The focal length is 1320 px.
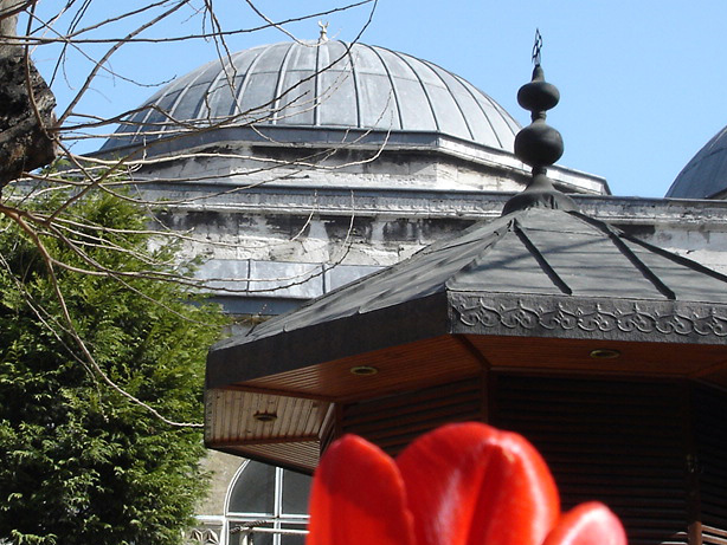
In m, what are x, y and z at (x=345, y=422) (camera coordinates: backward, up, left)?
(-4.43, -0.51, 0.06)

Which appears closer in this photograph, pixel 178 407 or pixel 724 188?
pixel 178 407

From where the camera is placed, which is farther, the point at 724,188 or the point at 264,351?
the point at 724,188

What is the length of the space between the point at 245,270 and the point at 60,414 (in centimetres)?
655

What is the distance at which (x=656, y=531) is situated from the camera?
3987 millimetres

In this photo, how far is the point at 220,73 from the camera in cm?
2425

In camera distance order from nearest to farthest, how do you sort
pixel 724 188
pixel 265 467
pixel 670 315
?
1. pixel 670 315
2. pixel 265 467
3. pixel 724 188

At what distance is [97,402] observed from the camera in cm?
1127

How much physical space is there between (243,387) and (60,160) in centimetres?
234

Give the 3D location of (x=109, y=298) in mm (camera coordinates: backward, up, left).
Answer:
(-11943, -239, 2328)

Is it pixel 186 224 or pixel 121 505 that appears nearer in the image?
pixel 121 505

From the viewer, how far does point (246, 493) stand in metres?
14.6

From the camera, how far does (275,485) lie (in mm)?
14620

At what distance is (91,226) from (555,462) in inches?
107

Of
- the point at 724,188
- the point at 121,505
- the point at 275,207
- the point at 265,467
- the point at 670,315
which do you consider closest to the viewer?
the point at 670,315

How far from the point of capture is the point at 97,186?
17.3 feet

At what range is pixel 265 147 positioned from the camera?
20105mm

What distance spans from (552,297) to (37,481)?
28.0 feet

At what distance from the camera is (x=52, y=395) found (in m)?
11.6

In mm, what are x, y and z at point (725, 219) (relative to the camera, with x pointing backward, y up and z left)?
(-19177, 762, -5158)

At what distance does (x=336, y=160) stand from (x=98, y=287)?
35.0ft

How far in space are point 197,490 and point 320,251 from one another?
7.26 metres

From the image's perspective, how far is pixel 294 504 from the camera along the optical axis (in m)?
14.6
